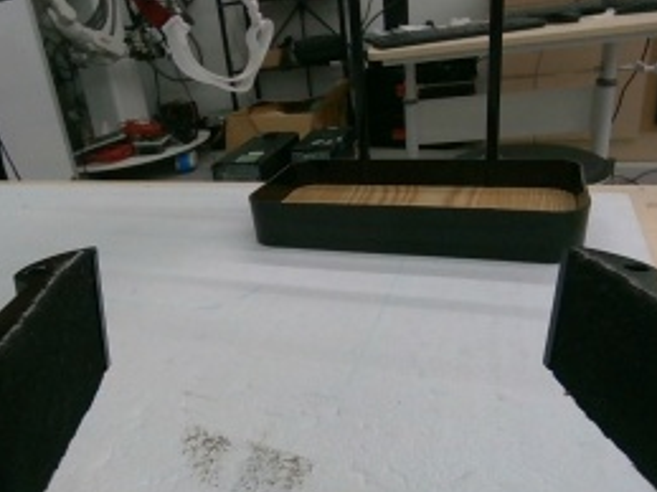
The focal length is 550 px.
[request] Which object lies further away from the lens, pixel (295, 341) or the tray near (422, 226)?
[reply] tray near (422, 226)
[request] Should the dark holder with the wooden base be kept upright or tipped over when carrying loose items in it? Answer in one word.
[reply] Upright
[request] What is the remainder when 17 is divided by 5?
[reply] Two
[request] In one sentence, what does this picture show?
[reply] A robot gripper's two dark jaws are open over a scuffed white tabletop, with a dark wood-bottomed tray ahead and a cluttered workshop behind.
